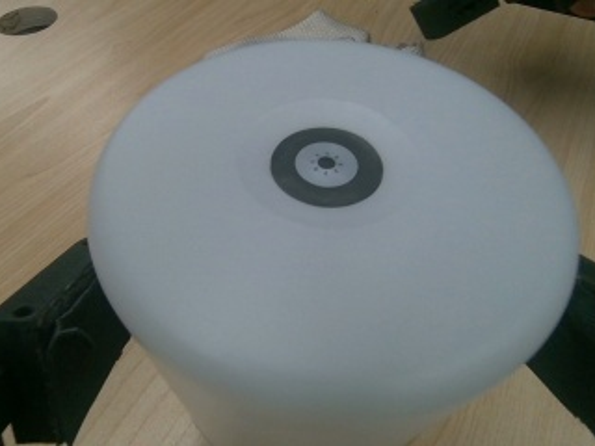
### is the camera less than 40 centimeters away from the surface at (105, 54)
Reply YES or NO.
YES

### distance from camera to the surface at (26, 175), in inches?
around 8.7 inches

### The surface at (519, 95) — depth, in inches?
around 11.5 inches

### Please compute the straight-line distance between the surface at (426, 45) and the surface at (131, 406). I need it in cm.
around 32.0 centimeters

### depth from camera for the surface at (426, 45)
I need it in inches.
around 12.8 inches

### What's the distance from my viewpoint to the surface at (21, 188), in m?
around 0.215 meters

